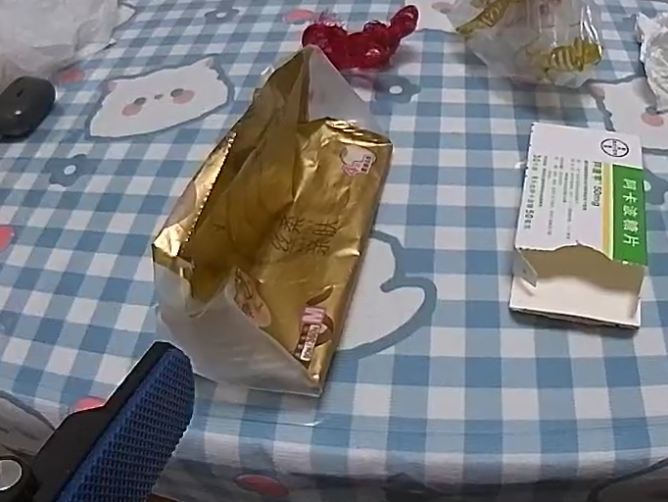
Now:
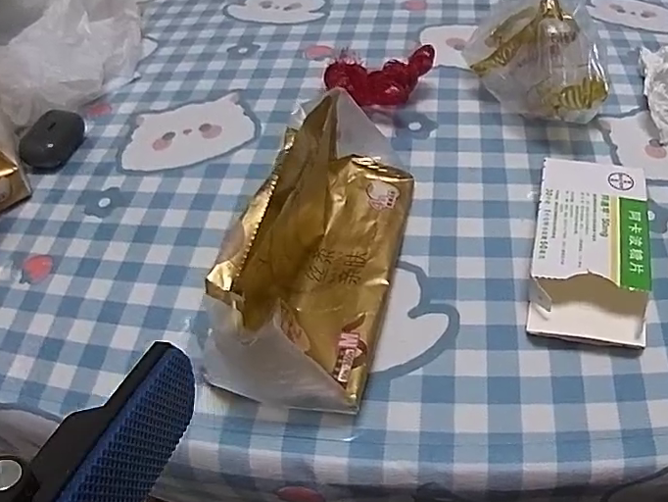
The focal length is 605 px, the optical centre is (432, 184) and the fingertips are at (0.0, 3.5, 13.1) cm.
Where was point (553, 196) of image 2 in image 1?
[541, 162]
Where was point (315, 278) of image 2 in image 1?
[281, 247]
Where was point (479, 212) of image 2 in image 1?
[461, 179]
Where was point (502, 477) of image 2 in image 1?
[480, 469]
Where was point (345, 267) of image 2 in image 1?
[314, 236]
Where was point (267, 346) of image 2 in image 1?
[219, 319]
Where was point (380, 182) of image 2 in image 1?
[355, 147]
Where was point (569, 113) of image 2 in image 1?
[560, 76]
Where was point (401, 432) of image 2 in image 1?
[369, 417]
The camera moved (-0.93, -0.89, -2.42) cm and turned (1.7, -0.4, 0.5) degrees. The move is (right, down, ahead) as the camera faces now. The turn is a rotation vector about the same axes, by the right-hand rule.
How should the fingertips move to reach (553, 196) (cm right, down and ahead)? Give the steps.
In image 1: (541, 162)
Lens distortion: small
Without the rotation = (541, 162) rotated by (-1.7, 0.4, -0.5) degrees = (545, 179)
Disparity in y = 179 - 196 = -17 px
Pixels from centre = 179 - 184 = -5 px
Depth = (focal length × move down - pixels from centre × move ahead) / disparity = (605 × (-0.89) - (-5) × (-2.42)) / (-17) = (-538.45 - 12.1) / (-17) = -550.55 / (-17) = 32.4 cm
Right of the camera = (x - centre x) × depth / focal length = (553 - 432) × 32.4 / 605 = 6.5 cm
Down from the camera = (y - centre y) × depth / focal length = (196 - 184) × 32.4 / 605 = 0.6 cm
Offset = (right, down, depth) - fingertips = (6.5, 0.6, 32.4) - (0.0, 3.5, 13.1) = (6.5, -2.9, 19.3) cm
Between the fingers? no
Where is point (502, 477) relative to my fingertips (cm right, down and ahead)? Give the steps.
In image 1: (480, 469)
Lens distortion: too large to triangulate
Depth by eye ≈ 23.3 cm
Right of the camera ≈ 3.0 cm
Down from the camera ≈ 12.4 cm
Offset = (right, down, depth) - fingertips = (3.0, 12.4, 23.3) - (0.0, 3.5, 13.1) = (3.0, 8.9, 10.2) cm
Between the fingers? no
